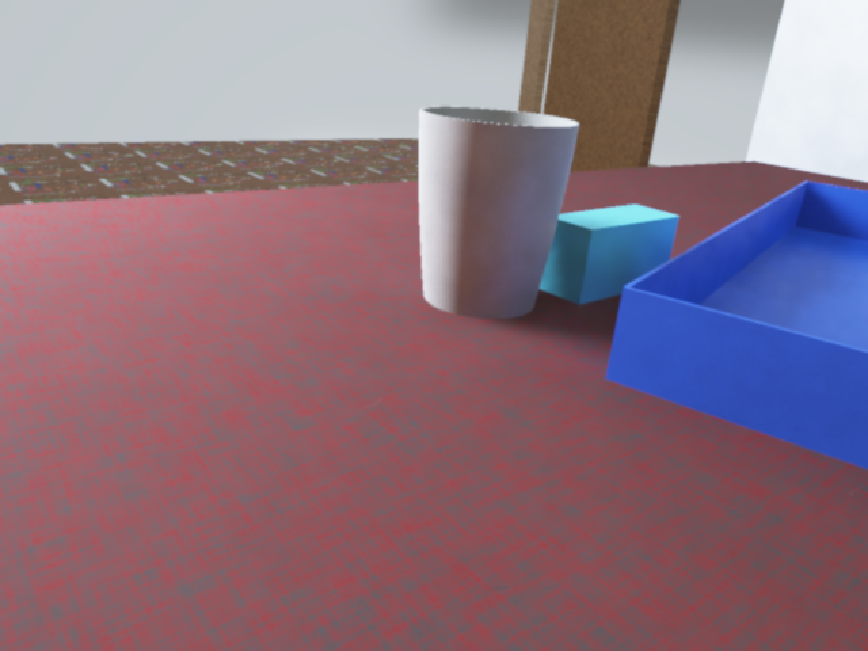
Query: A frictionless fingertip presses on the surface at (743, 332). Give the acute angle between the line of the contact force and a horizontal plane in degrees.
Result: approximately 0°
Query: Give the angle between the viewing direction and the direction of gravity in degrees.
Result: approximately 68°
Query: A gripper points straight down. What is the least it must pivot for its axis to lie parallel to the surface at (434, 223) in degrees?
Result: approximately 6°
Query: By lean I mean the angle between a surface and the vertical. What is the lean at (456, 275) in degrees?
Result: approximately 7°
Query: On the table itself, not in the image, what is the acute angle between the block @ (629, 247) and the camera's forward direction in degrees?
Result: approximately 49°
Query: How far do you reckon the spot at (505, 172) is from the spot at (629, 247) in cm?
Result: approximately 10 centimeters
